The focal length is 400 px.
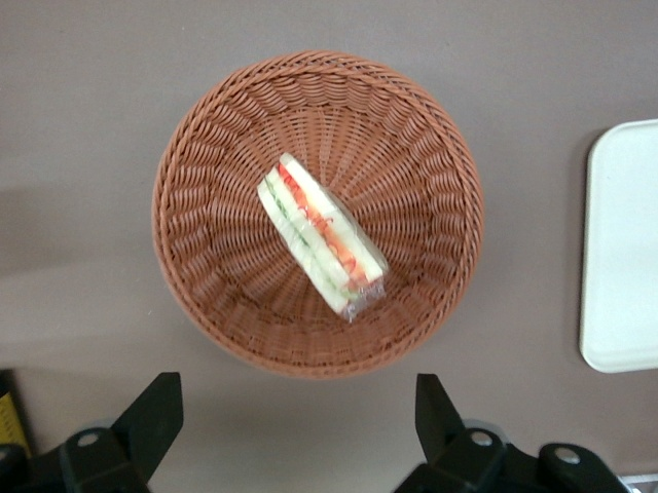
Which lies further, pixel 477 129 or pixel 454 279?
pixel 477 129

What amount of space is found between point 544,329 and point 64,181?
20.76 inches

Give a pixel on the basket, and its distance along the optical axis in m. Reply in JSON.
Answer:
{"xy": [207, 154], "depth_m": 0.361}

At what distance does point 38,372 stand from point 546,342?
57.4cm

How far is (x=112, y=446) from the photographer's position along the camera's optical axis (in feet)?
0.339

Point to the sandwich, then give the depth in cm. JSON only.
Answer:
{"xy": [321, 234], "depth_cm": 30.9}

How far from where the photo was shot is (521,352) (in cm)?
44.5

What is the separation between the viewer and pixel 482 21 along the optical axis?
1.182ft

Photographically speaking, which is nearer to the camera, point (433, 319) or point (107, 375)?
point (433, 319)

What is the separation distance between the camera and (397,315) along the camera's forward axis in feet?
1.312

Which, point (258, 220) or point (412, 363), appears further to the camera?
point (412, 363)

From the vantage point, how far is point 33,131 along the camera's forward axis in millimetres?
384

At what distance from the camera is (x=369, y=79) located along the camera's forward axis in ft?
1.034

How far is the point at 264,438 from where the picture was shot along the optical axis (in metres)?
0.474

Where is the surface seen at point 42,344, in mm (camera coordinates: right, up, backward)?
(-322, -103, -442)

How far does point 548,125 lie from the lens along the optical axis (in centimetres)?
38.3

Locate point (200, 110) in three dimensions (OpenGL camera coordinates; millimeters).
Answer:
(-107, 116, -325)

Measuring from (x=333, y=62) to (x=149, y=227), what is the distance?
24.4 centimetres

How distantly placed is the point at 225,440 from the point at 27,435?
0.769 feet
